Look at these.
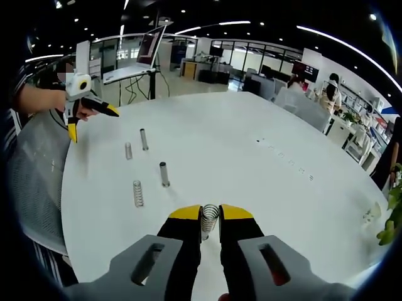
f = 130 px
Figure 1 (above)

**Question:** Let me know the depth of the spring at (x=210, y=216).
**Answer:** The camera is 0.110 meters from the spring at (x=210, y=216).

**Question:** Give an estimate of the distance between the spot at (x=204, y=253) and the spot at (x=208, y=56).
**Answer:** Approximately 5.807 meters.

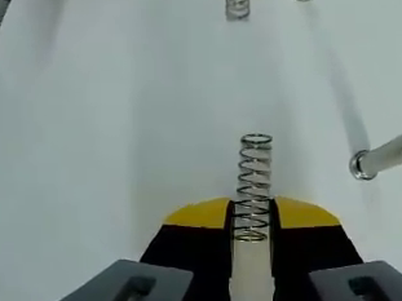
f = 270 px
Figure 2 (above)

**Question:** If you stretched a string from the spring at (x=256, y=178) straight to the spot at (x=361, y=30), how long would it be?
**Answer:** Looks like 0.119 meters.

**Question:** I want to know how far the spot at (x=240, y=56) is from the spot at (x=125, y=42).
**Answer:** Roughly 0.075 meters.

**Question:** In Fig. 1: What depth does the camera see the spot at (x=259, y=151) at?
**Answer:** Somewhere near 0.371 meters.

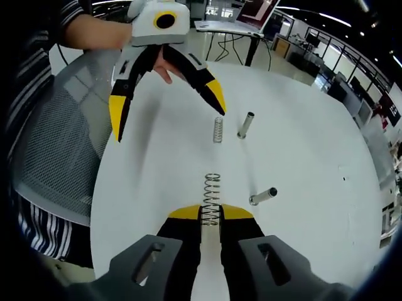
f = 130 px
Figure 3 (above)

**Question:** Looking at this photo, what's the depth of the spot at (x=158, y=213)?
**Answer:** It's 0.162 meters away.

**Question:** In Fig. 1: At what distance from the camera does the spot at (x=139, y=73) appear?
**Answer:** It's 0.488 meters away.

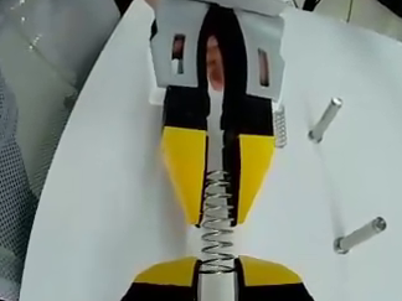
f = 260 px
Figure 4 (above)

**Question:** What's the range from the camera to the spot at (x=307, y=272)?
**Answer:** 0.185 meters or so.

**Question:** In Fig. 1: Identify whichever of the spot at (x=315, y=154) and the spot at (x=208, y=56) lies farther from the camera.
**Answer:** My answer is the spot at (x=208, y=56).

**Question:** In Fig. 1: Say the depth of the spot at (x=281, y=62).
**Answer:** Looks like 3.883 meters.

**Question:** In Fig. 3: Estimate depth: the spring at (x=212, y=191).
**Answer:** Maybe 0.184 meters.

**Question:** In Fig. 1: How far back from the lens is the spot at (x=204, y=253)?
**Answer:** 0.153 meters.

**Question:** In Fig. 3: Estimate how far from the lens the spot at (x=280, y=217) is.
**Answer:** I'd estimate 0.169 meters.

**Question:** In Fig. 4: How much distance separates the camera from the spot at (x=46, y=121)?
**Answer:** Estimated at 0.264 meters.

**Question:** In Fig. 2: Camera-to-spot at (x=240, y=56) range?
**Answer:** About 0.150 meters.

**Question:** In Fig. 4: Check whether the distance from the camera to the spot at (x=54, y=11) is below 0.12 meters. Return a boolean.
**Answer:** false

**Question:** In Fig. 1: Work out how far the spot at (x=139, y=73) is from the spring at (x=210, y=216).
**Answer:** They're about 0.638 meters apart.

